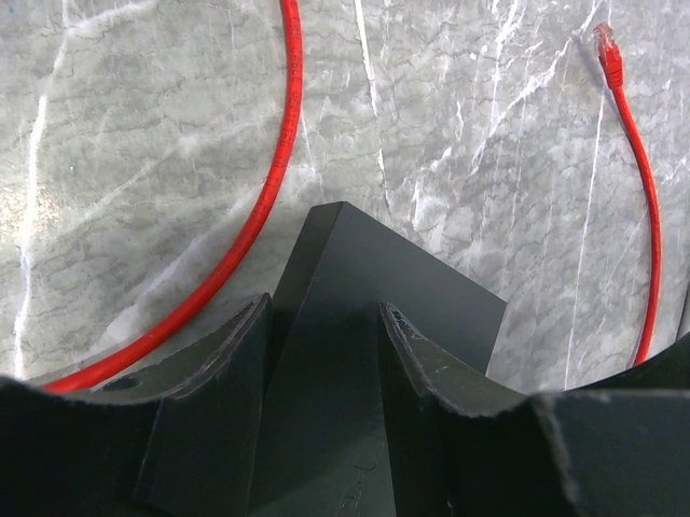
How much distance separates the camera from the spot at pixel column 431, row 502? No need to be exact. 69 millimeters
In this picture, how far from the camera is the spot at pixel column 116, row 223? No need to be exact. 133 millimeters
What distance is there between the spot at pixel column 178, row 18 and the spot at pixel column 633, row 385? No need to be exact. 196 millimeters
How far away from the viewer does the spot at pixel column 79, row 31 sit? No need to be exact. 127 millimeters
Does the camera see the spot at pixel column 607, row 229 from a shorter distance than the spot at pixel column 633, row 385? nope
